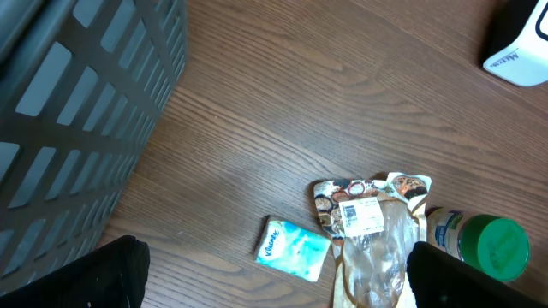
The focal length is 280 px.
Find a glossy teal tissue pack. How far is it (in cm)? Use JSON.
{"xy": [292, 248], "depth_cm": 30.9}
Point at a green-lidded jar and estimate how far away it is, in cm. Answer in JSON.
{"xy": [484, 239], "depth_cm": 28.8}
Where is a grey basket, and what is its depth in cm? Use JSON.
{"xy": [94, 51], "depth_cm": 11.7}
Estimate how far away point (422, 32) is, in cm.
39.0
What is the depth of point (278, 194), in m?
0.341
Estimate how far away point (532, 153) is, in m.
0.409
